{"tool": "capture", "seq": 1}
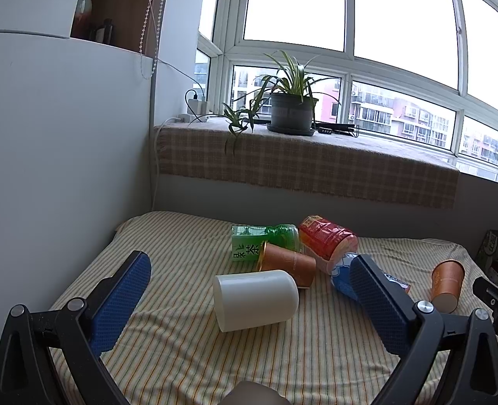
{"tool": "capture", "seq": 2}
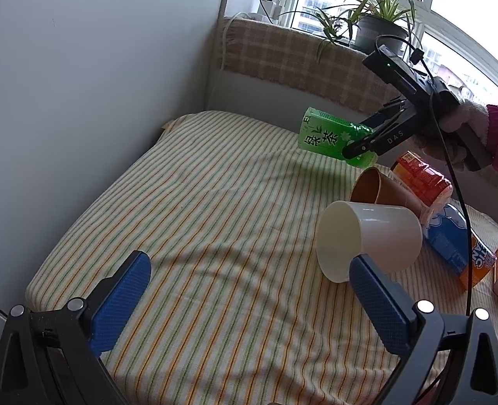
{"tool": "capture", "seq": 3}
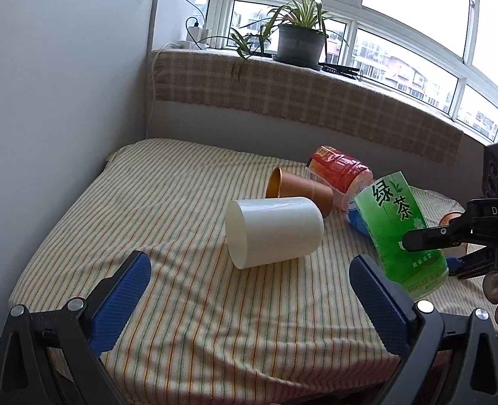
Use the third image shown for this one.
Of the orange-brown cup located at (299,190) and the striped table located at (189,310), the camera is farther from the orange-brown cup.
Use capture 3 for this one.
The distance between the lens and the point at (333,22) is 95 cm.
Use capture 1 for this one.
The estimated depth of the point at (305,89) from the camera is 63 cm.
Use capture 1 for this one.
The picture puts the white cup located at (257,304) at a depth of 25 cm.
